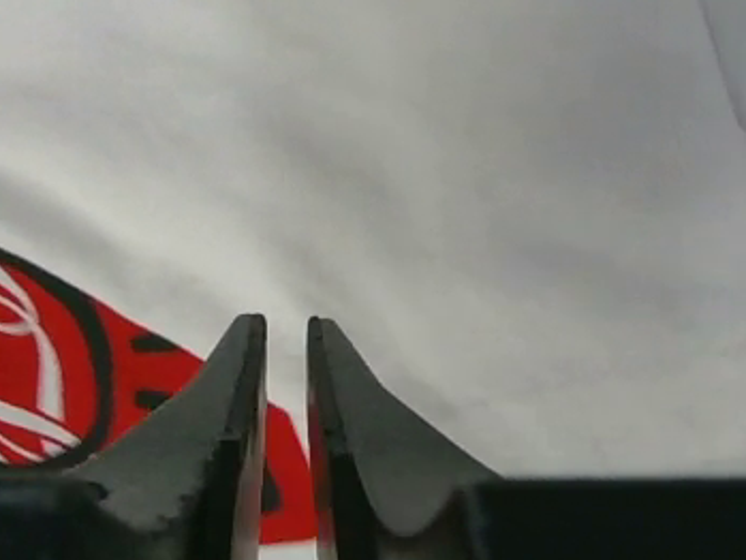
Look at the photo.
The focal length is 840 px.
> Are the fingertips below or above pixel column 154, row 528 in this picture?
Above
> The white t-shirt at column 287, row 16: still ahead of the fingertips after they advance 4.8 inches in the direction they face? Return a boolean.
False
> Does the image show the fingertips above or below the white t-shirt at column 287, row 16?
Below
